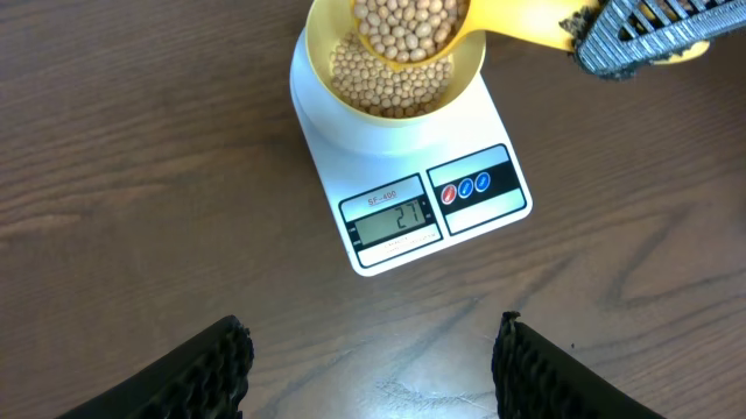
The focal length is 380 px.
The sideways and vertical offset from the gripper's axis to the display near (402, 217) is 2 centimetres right and 6 centimetres down.
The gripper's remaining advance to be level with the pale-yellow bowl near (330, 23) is 22 centimetres.
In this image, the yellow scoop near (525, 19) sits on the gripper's right.
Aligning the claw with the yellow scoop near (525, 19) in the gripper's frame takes 7 centimetres right and 7 centimetres up.
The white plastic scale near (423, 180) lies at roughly 30 centimetres from the camera.
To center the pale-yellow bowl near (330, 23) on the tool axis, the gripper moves 3 centimetres left and 7 centimetres up.
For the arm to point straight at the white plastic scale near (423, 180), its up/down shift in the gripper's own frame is 4 centimetres down.
